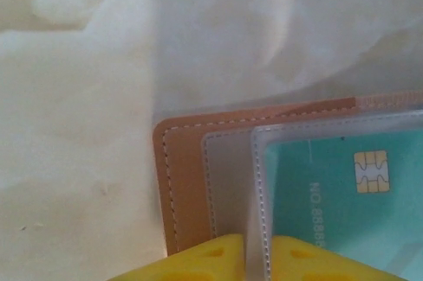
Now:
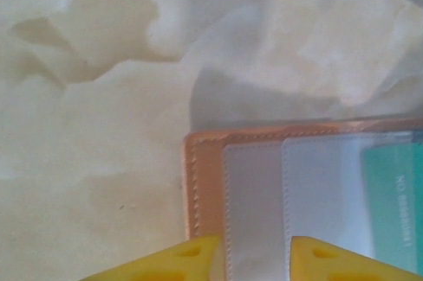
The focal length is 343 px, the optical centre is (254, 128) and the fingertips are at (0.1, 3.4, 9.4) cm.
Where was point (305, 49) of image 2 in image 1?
[257, 3]
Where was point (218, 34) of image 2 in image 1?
out of view
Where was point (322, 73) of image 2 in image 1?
[282, 33]
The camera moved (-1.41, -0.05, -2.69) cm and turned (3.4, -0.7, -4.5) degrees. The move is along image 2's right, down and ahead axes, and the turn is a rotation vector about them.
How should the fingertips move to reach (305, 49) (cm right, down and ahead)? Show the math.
In image 1: (257, 3)
Lens distortion: small
Corrected for the turn = (257, 3) rotated by (-3.4, 0.7, 4.5) degrees = (270, 26)
Parallax in x = 270 - 305 = -35 px
Pixels from centre = 270 - 254 = 16 px
Depth = (focal length * move right - pixels from centre * move ahead) / parallax = (343 * (-1.41) - 16 * (-2.69)) / (-35) = (-483.63 - (-43.04)) / (-35) = -440.59 / (-35) = 12.6 cm
Right of the camera = (x - centre x) * depth / focal length = (305 - 254) * 12.6 / 343 = 1.9 cm
Down from the camera = (y - centre y) * depth / focal length = (49 - 128) * 12.6 / 343 = -2.9 cm
Offset = (right, down, depth) - fingertips = (1.9, -2.9, 12.6) - (0.1, 3.4, 9.4) = (1.8, -6.3, 3.2) cm
Between the fingers? no
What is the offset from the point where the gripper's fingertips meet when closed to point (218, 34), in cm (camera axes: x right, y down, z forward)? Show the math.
In image 1: out of view, so can't triangulate
Estimated depth ~ 11.4 cm
Right of the camera = (x - centre x) * depth / focal length = (218 - 254) * 11.4 / 343 = -1.2 cm
Down from the camera = (y - centre y) * depth / focal length = (34 - 128) * 11.4 / 343 = -3.1 cm
Offset = (right, down, depth) - fingertips = (-1.2, -3.1, 11.4) - (0.1, 3.4, 9.4) = (-1.3, -6.5, 2.0) cm
Between the fingers? no
